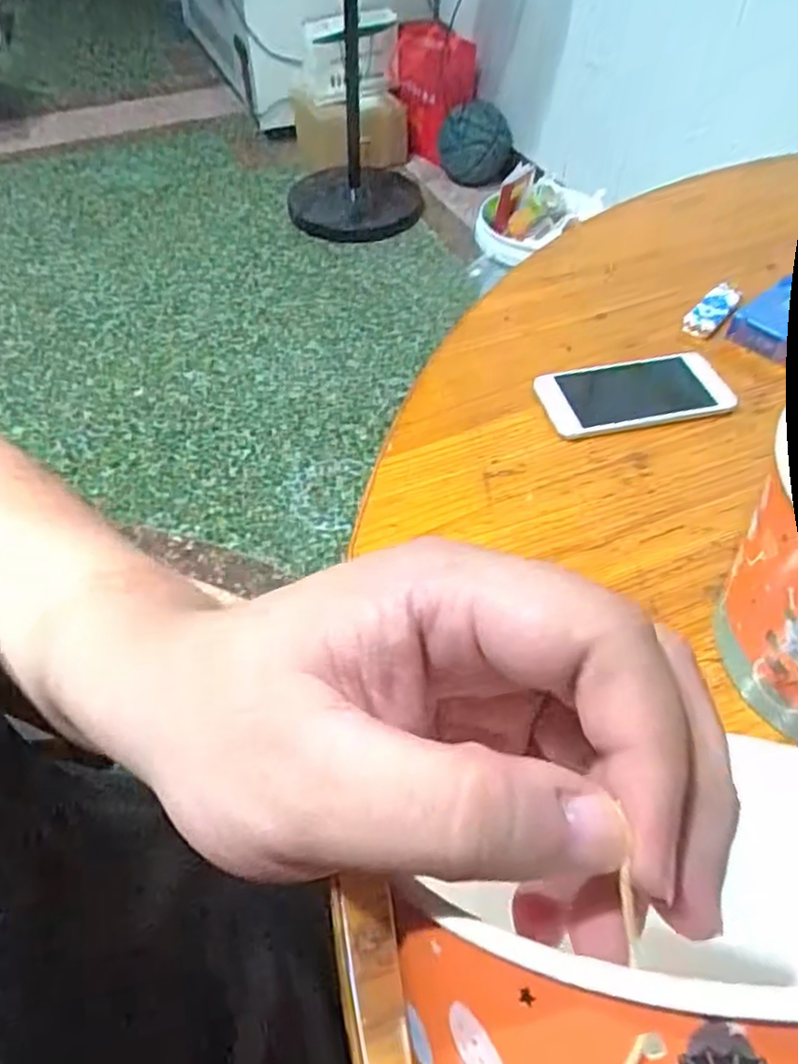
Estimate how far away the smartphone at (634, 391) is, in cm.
51.2
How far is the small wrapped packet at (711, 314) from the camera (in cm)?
56.9
